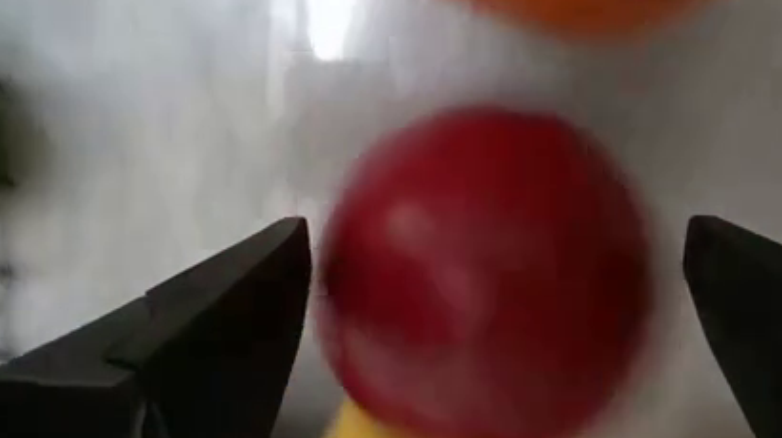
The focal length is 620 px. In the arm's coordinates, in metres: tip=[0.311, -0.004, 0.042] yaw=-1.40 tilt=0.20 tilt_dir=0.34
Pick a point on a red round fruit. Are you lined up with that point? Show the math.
Red round fruit: pixel (481, 277)
Spot straight below the gripper: (498, 248)
Offset right in the image ≈ -0.003 m
Offset up in the image ≈ -0.002 m
Image right, in the arm's axes = (cos(yaw), sin(yaw)) = (cos(-1.40), sin(-1.40)) = (0.170, -0.985)
Image up, in the arm's axes = (-sin(yaw), cos(yaw)) = (0.985, 0.170)
Move = offset right · image right + offset up · image up = -0.003 · (0.170, -0.985) + (-0.002) · (0.985, 0.170) = (-0.002, 0.003) m
New position = tip + move = (0.311, -0.004) + (-0.002, 0.003) = (0.309, -0.001) m
Distance to move = √((-0.002)² + 0.003²) = 0.004 m
Lined up (within 0.02 m)? 0.004 < 0.02, so yes
